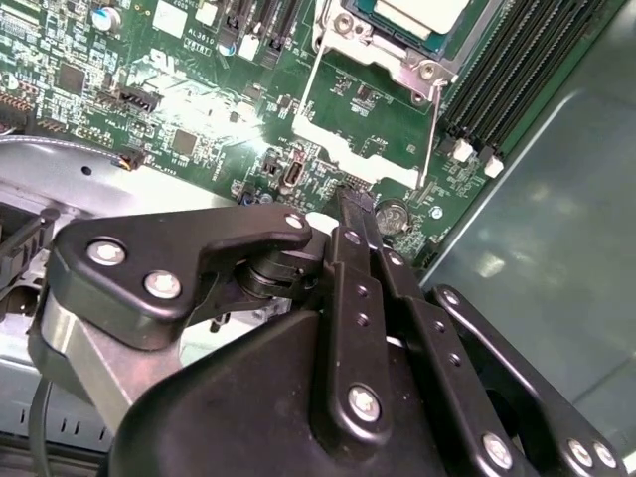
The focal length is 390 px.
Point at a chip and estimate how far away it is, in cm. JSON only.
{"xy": [72, 79], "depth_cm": 18.8}
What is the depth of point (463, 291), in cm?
21.6
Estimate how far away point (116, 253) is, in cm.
7.2
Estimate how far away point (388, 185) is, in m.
0.225
